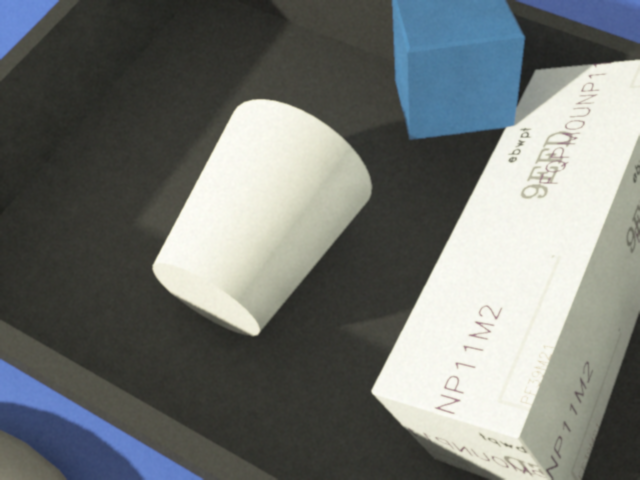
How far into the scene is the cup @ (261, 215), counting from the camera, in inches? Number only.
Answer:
12.4
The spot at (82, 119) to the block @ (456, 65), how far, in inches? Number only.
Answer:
9.7
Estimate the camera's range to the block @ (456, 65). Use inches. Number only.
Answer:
12.9
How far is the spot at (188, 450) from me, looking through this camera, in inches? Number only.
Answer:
10.7
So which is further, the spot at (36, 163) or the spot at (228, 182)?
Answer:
spot at (36, 163)
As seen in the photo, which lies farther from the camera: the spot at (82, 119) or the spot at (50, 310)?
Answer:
spot at (82, 119)
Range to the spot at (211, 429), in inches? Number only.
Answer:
13.6
